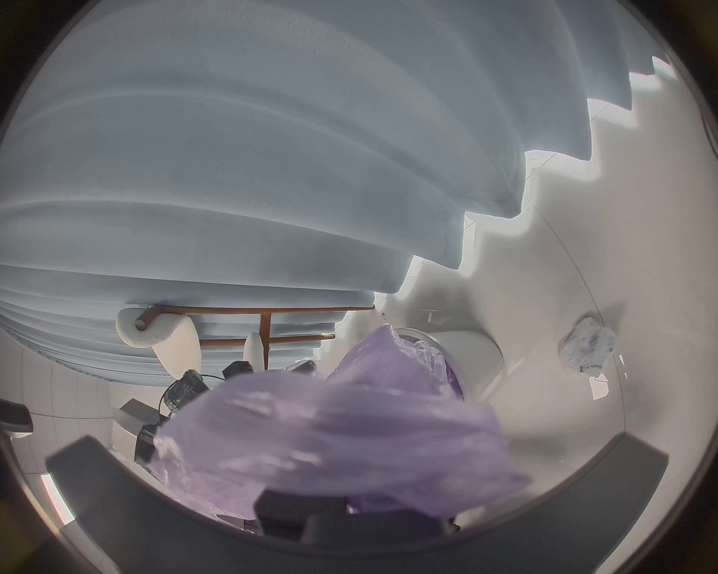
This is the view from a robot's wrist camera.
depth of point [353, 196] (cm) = 24.9
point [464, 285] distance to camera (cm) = 43.9
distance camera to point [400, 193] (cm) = 29.3
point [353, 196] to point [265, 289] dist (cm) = 34.1
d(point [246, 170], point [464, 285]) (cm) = 48.2
